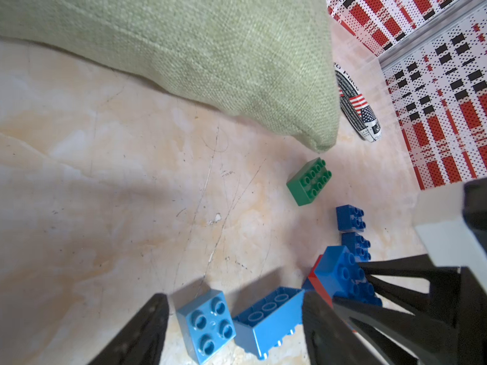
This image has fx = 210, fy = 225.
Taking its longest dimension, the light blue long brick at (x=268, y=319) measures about 68 millimeters.
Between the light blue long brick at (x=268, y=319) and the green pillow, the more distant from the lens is the light blue long brick.
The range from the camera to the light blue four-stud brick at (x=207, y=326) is 141 millimeters.
